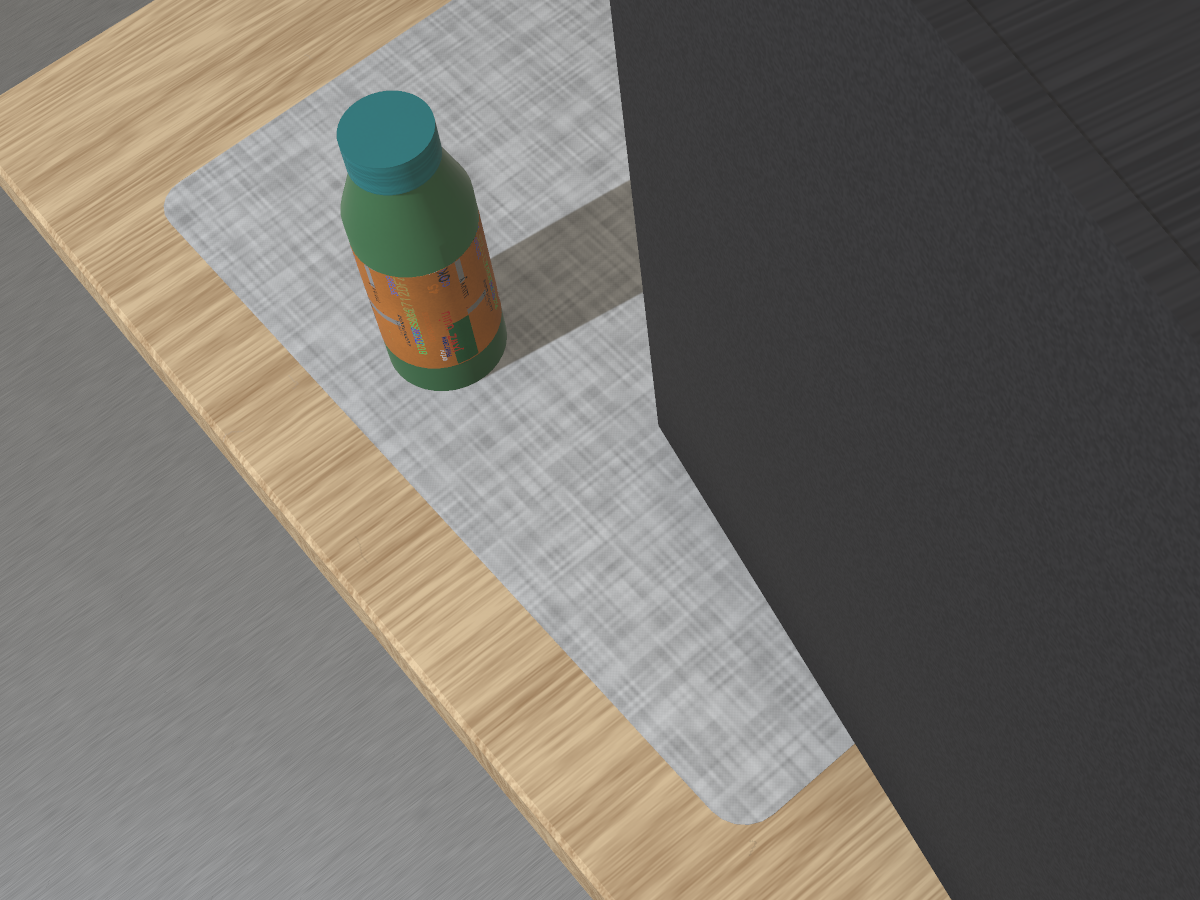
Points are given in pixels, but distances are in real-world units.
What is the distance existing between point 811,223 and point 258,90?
1.278 feet

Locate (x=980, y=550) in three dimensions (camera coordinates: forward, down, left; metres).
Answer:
(0.362, 0.020, -0.077)

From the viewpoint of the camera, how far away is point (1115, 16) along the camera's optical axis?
10.77 inches

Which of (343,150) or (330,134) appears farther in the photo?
(330,134)

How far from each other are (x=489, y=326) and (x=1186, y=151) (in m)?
0.370

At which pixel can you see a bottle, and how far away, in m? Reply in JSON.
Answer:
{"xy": [419, 244], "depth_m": 0.553}

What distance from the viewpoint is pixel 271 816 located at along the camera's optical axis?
4.973ft

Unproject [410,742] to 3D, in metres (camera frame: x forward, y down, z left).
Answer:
(1.538, 0.252, 0.164)

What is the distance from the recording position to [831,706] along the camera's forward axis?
1.817 feet

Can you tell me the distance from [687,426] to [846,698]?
0.329 ft

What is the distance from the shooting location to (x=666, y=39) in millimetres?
405

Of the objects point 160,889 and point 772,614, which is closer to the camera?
point 772,614

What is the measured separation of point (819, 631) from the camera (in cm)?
52.4

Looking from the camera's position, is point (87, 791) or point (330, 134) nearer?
point (330, 134)

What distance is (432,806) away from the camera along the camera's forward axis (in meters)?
1.508

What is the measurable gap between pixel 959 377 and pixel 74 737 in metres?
1.372

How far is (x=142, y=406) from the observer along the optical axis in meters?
1.736

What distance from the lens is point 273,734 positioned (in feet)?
5.094
